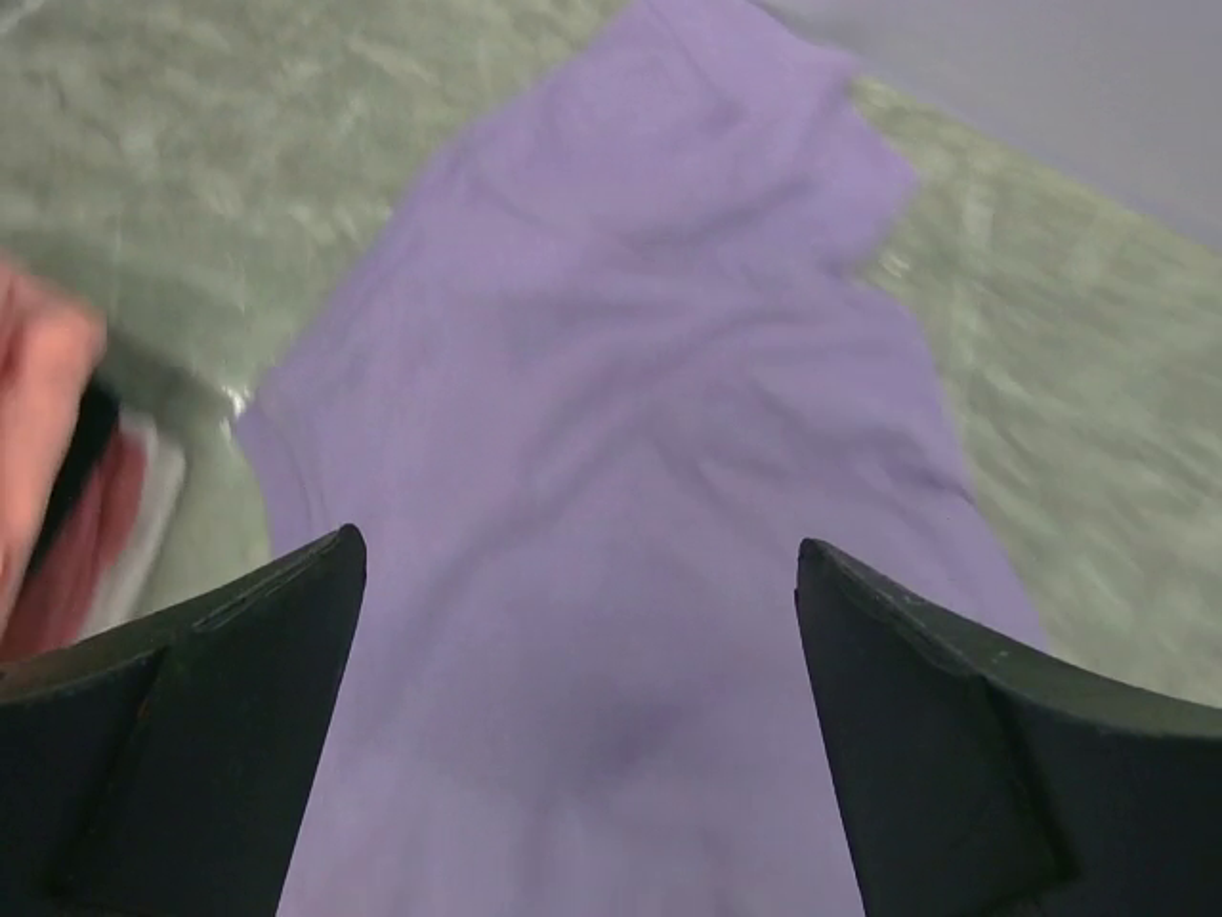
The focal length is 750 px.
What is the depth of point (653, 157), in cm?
36.1
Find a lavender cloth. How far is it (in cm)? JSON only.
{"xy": [604, 373], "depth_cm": 34.9}
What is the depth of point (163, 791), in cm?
8.3
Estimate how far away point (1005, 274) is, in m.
0.397
